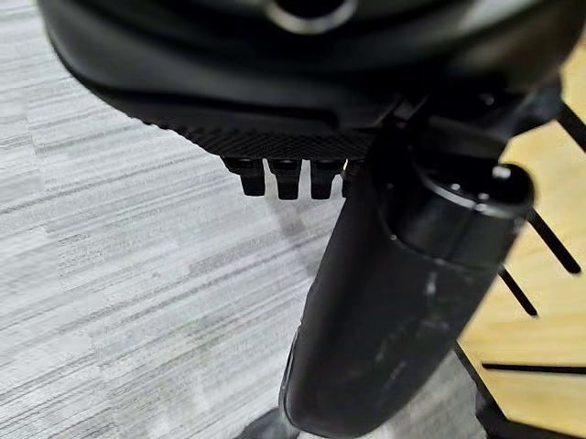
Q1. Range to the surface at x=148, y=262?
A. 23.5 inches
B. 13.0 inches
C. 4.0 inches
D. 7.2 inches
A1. A

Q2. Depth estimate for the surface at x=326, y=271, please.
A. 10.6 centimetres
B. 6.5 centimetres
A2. B

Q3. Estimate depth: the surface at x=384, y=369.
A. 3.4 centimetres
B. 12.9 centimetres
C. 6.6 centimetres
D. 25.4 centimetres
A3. C

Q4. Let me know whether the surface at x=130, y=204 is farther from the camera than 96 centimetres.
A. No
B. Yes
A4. A

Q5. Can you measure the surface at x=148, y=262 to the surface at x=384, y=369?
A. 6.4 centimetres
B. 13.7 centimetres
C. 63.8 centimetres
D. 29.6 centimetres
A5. C

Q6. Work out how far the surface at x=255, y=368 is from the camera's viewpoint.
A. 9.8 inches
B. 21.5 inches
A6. B

